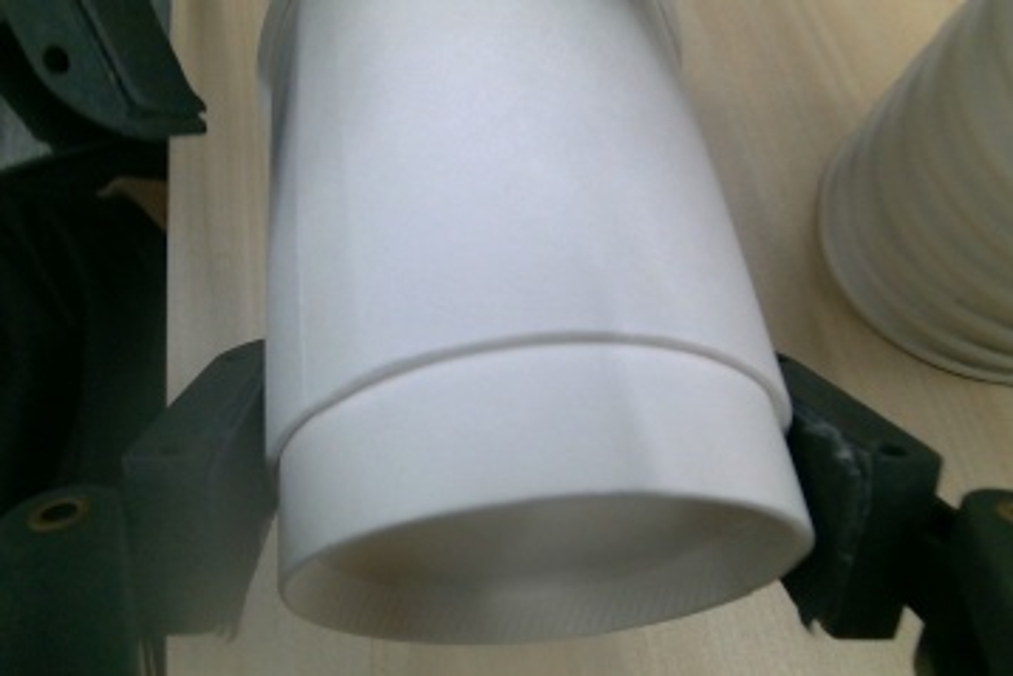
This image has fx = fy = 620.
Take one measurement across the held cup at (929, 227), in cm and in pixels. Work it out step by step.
True size ≈ 7.7 cm
Edge pixels: (929, 43), (929, 363)
Size in the image = 363 − 43 = 320 px
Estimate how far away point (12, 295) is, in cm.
25.1
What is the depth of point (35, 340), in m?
0.24
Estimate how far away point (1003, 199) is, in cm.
11.7
